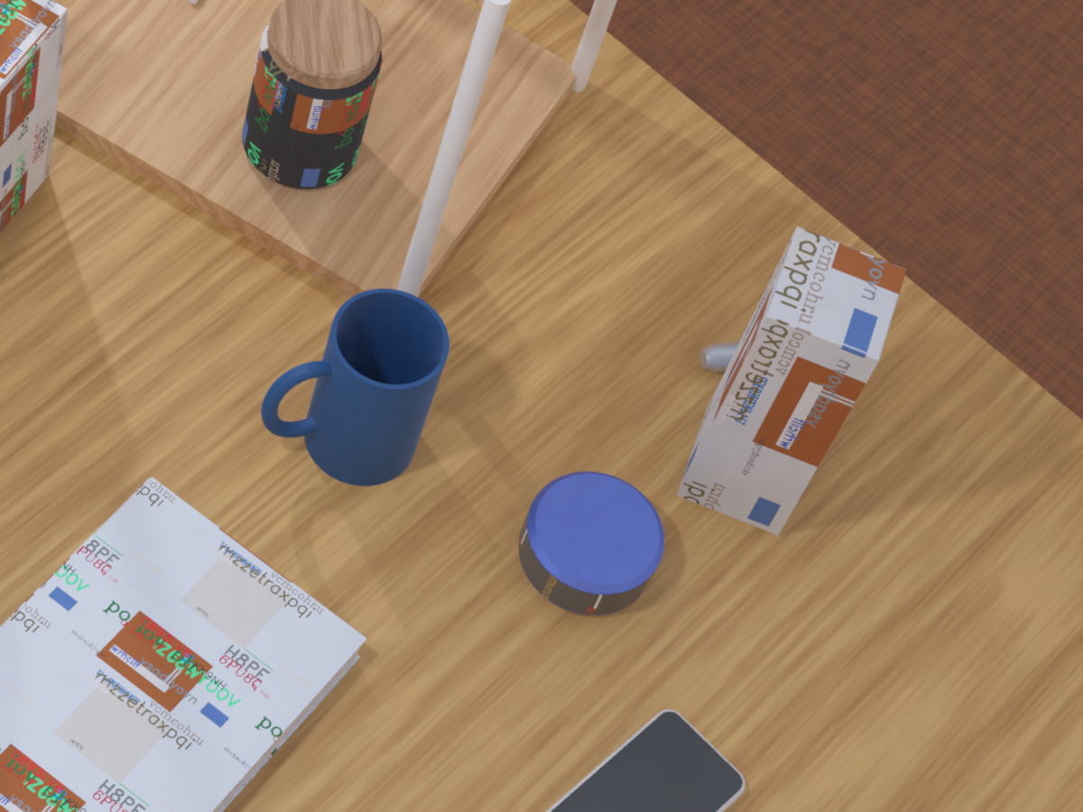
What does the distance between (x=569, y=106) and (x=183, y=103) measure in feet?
0.871

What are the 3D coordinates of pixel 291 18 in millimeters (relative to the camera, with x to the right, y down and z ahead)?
(-153, -238, 1731)

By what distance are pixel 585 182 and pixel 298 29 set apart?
251mm

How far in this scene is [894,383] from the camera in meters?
1.850

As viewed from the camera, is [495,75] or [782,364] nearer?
[782,364]

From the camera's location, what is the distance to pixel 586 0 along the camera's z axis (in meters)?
2.811

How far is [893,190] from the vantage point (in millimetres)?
2765

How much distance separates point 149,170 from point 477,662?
0.391 m

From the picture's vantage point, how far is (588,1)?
2.811 meters

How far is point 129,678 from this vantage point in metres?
1.594

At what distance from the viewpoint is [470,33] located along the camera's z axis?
1.911 m

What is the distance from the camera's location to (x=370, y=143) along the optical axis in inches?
72.57

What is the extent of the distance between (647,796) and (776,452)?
0.727 feet

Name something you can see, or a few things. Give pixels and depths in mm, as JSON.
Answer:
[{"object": "jar", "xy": [312, 91], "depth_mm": 1726}, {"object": "box", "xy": [791, 380], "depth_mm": 1638}]

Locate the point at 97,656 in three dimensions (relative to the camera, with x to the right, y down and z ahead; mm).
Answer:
(-251, 142, 1597)

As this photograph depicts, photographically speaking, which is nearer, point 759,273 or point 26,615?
point 26,615

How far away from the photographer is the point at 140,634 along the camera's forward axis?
161.0cm

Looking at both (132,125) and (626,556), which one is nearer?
(626,556)
